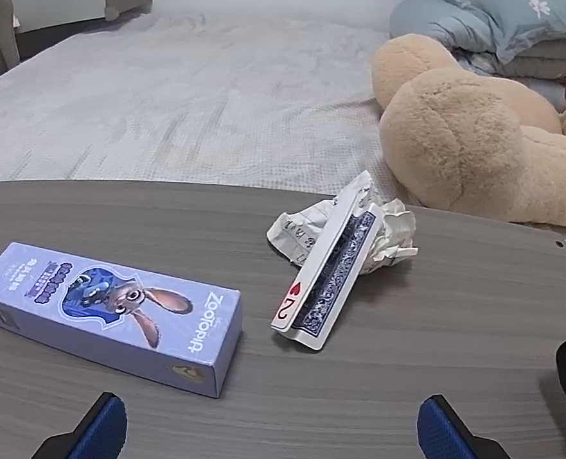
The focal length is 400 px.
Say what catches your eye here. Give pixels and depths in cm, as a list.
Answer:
- purple Zootopia box [109, 311]: 16.9 cm
- crumpled paper ball [385, 240]: 21.8 cm
- large tan teddy bear [562, 137]: 48.9 cm
- bed [176, 105]: 68.0 cm

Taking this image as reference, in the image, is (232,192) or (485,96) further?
(485,96)

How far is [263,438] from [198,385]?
39 millimetres

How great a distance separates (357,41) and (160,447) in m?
1.427

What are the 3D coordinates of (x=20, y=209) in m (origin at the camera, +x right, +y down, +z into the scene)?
(-0.216, -0.025, 0.276)

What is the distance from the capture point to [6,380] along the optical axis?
16.3 centimetres

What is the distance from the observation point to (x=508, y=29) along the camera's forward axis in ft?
2.686

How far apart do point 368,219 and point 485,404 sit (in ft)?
0.399

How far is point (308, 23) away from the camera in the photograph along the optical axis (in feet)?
4.798

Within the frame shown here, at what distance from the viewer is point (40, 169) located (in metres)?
0.501

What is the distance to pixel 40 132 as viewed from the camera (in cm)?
59.4

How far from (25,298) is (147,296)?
0.226 ft

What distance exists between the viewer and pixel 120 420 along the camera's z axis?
0.100 meters

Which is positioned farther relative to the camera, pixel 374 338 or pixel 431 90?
pixel 431 90

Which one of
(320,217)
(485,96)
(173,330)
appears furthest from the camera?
(485,96)

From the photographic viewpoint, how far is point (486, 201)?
1.339 feet

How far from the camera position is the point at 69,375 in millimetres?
172

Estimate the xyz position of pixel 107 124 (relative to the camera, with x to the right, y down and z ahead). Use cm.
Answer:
(-29.5, -18.8, 61.4)
